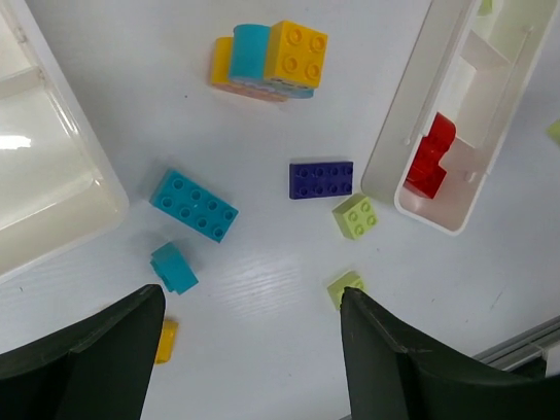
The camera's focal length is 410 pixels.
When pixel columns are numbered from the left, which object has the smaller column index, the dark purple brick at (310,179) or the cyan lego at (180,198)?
the cyan lego
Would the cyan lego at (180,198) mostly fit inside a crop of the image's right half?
no
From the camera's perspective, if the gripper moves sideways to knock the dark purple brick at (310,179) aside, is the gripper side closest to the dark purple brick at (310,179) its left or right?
right
